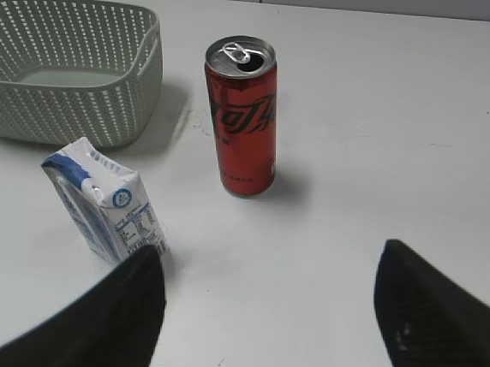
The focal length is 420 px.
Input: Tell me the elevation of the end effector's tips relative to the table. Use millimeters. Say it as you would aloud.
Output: two hundred six millimetres
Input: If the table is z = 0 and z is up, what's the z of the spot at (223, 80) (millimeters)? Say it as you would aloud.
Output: one hundred thirty-five millimetres
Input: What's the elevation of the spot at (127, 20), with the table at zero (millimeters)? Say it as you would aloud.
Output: seventy-one millimetres
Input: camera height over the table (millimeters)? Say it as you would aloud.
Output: three hundred sixteen millimetres
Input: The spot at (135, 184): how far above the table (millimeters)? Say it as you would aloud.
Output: ninety-seven millimetres
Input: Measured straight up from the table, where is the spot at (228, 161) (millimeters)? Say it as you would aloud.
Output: forty-seven millimetres
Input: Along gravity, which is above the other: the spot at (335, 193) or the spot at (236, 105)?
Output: the spot at (236, 105)
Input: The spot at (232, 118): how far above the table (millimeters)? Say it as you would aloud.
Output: one hundred one millimetres
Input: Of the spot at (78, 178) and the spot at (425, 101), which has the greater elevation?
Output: the spot at (78, 178)
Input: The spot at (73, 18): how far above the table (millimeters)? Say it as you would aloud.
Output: sixty-eight millimetres
